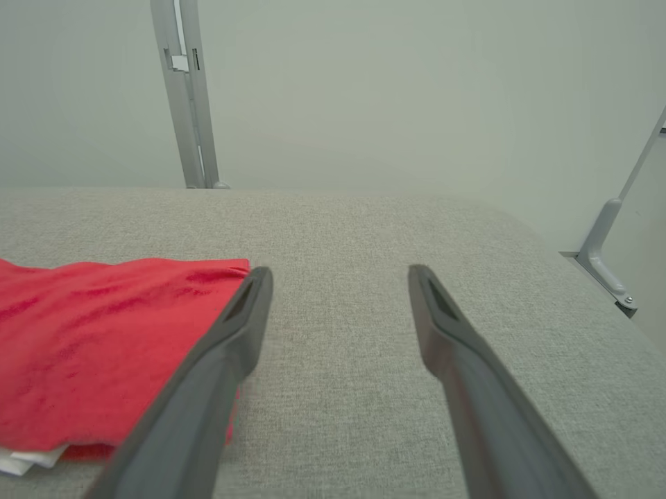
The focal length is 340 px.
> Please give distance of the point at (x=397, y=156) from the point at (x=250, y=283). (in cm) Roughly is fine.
About 71 centimetres.
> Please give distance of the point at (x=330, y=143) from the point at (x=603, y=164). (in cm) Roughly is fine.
About 64 centimetres.
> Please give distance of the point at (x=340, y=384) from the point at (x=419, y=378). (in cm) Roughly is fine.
About 5 centimetres.
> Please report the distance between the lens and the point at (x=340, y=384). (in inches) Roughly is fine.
About 8 inches.
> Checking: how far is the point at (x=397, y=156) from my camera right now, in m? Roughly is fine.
About 0.75 metres.
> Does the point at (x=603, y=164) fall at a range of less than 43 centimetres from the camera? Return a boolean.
False
